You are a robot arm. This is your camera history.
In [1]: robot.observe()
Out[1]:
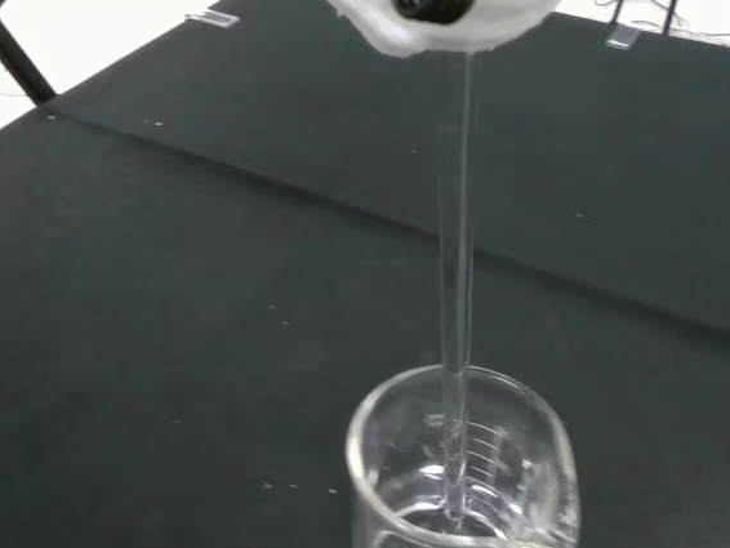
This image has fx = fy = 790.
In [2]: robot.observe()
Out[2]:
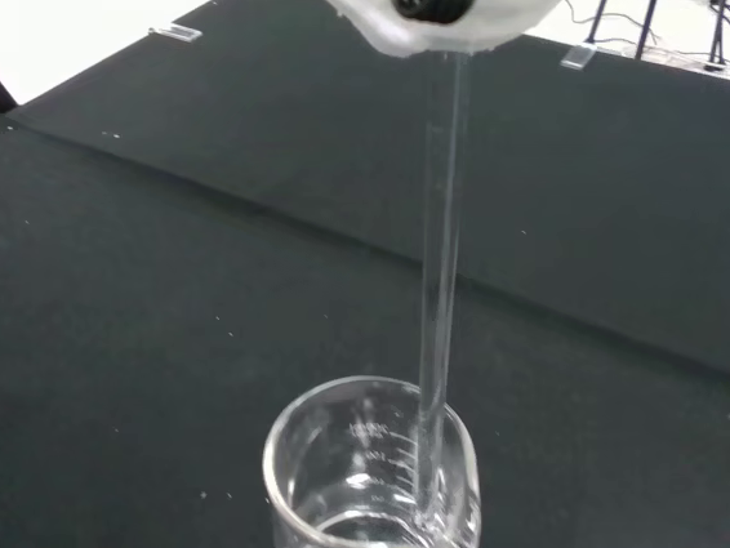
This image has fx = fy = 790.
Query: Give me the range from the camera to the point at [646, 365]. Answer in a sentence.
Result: Seen from the camera, the point at [646, 365] lies at a depth of 41.3 cm.
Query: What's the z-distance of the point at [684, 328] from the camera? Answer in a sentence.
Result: The distance from the camera to the point at [684, 328] is 43.5 cm.
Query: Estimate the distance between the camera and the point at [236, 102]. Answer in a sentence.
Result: Measured from the camera, the point at [236, 102] is 61.2 cm away.
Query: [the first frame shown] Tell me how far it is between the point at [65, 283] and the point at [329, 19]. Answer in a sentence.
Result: Measured in 3D, the distance from the point at [65, 283] to the point at [329, 19] is 36.7 cm.
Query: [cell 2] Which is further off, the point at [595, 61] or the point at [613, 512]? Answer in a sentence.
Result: Between the point at [595, 61] and the point at [613, 512], the object deeper in the scene is the point at [595, 61].
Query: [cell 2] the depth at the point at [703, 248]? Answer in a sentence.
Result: In camera coordinates, the point at [703, 248] has a depth of 48.7 cm.
